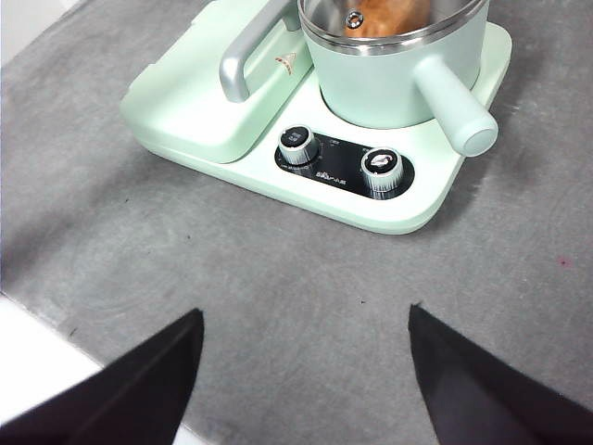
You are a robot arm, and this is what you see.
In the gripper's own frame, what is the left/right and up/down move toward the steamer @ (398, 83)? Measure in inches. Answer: Move 2.9 in right and 2.1 in up.
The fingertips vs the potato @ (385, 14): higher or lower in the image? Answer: In the image, the fingertips appear lower than the potato @ (385, 14).
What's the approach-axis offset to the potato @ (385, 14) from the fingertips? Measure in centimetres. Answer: The potato @ (385, 14): 27.1 cm.
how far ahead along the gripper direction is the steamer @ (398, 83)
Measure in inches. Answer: Approximately 9.5 in.
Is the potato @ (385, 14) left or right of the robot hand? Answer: Going by the photo, right.
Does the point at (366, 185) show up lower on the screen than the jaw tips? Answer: No.
